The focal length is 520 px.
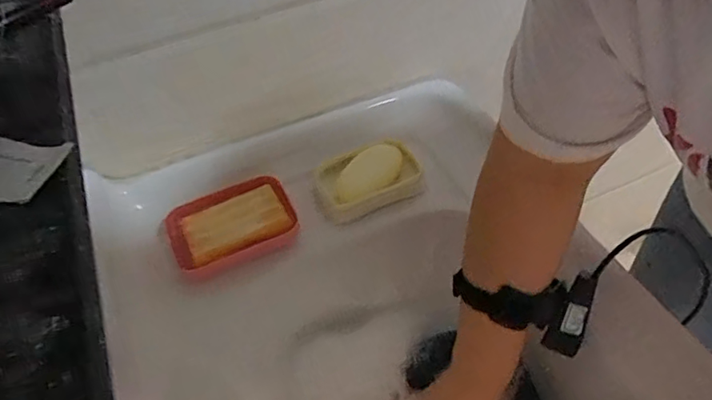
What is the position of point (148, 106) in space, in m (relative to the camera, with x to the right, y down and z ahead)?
(-0.219, -0.099, 0.547)

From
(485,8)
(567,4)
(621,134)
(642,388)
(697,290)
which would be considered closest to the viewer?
(567,4)

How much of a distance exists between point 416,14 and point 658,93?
367 millimetres

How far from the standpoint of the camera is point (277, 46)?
56.4 centimetres

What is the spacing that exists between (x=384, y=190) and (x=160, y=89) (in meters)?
0.260

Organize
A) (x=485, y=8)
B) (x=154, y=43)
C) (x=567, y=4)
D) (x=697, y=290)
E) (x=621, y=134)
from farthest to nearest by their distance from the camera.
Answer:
1. (x=485, y=8)
2. (x=697, y=290)
3. (x=154, y=43)
4. (x=621, y=134)
5. (x=567, y=4)

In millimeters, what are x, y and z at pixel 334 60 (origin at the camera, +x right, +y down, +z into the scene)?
(-26, -163, 605)

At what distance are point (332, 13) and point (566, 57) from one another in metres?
0.329

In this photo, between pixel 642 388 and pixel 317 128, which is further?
pixel 317 128

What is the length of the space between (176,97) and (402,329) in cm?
34.5

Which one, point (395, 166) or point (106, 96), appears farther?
point (395, 166)

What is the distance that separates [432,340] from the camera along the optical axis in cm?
53.6

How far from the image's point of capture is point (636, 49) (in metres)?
0.270

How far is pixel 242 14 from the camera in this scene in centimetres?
51.9

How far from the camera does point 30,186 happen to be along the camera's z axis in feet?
0.615

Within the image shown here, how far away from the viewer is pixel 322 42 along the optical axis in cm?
58.5

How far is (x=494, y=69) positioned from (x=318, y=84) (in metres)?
0.242

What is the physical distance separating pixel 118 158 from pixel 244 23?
0.659 feet

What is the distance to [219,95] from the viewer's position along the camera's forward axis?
574 millimetres

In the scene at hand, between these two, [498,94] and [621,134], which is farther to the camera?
[498,94]

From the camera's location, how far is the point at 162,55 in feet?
1.699

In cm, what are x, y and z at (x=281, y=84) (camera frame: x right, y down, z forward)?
(-8.6, -13.3, 59.7)

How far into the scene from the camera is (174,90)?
55.0cm
